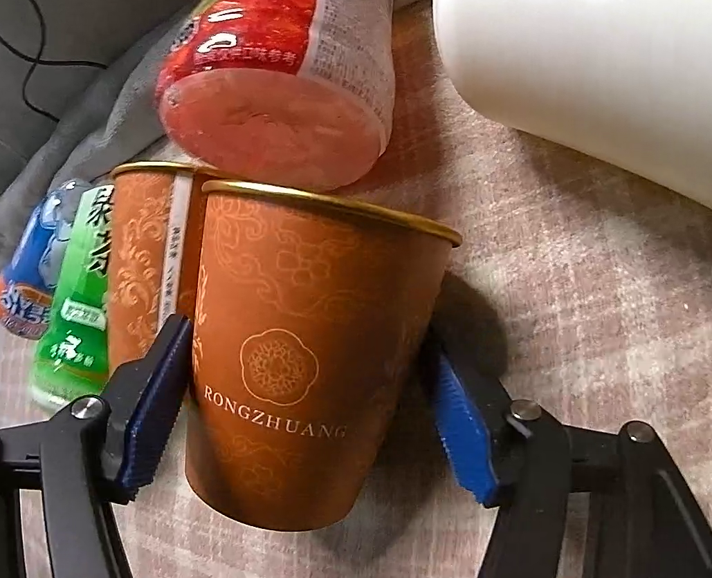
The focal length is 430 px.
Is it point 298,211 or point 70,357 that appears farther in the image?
point 70,357

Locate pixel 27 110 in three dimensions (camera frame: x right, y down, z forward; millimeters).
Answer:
(-291, -148, 271)

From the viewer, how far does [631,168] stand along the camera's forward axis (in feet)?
0.309

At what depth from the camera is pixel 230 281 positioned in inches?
3.45

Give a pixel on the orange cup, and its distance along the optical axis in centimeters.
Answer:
(304, 360), 8.7 centimeters

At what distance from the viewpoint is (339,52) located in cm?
10.9

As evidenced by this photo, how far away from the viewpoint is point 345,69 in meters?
0.110

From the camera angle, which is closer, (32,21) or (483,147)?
(483,147)

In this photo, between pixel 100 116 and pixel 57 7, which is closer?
pixel 57 7

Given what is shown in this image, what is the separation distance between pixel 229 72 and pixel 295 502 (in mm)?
115

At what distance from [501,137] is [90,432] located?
0.148 metres

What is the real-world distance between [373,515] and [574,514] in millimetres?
66

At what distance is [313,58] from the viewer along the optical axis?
10.3 centimetres

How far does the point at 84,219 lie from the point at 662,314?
0.240m

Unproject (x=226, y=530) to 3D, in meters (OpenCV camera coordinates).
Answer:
(-0.052, 0.109, 0.160)

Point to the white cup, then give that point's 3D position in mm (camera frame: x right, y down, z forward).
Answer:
(623,55), at (56, -43, 64)

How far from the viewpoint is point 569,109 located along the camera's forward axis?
0.283 ft

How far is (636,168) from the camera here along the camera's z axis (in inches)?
3.60

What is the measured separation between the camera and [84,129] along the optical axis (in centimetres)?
27.1
